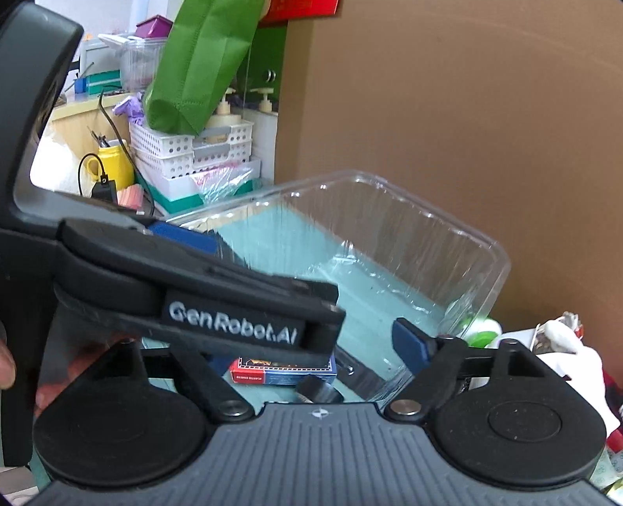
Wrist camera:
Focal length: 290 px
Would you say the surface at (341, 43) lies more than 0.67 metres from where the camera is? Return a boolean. False
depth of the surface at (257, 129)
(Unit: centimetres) 55.5 centimetres.
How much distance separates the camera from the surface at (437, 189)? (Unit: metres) 0.312 metres.
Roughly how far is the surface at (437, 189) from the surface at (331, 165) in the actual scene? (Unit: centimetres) 17.3 centimetres.
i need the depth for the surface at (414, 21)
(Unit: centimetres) 24.5 centimetres.
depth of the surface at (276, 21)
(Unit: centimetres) 39.7 centimetres.
